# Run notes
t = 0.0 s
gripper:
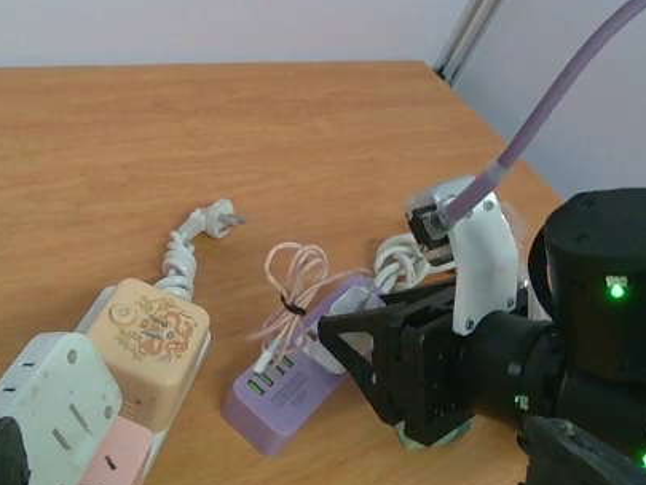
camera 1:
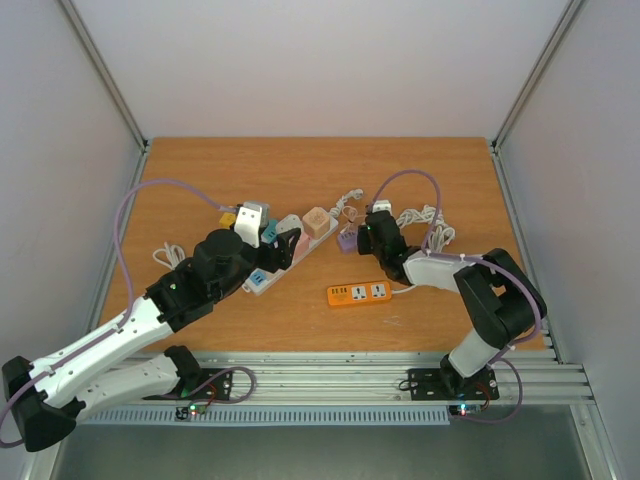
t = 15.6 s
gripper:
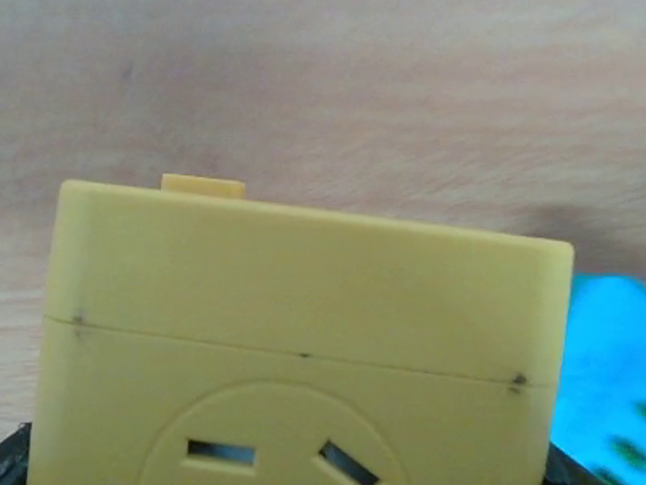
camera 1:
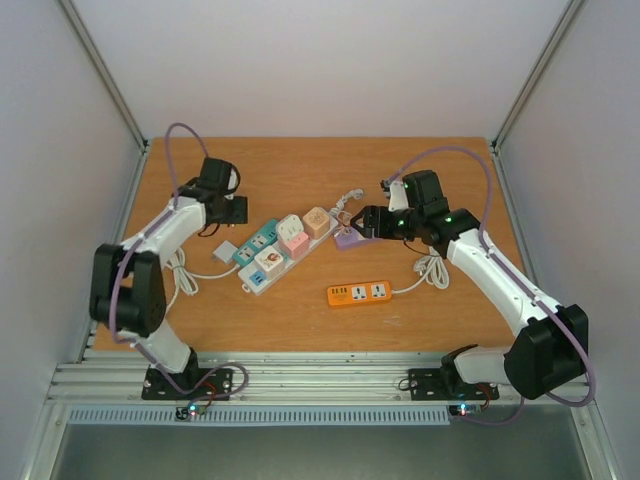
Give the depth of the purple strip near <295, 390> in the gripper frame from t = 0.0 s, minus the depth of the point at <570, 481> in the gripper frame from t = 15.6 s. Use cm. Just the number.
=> 32.8
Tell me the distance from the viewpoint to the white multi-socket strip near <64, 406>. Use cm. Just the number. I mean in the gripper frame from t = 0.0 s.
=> 24.4
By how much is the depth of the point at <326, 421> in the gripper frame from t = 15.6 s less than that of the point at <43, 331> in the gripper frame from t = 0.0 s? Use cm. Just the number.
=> 32.6
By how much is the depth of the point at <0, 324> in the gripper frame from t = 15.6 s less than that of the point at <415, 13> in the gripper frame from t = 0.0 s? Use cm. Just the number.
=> 63.0
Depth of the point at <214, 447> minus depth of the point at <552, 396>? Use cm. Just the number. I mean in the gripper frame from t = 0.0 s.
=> 9.0
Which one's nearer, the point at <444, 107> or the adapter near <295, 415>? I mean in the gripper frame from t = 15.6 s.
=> adapter near <295, 415>
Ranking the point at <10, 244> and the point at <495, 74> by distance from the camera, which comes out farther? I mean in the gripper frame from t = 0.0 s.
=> point at <495, 74>
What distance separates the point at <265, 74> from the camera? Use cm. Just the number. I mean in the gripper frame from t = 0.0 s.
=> 71.7
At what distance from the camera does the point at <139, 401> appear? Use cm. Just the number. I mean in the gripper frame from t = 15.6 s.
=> 7.0
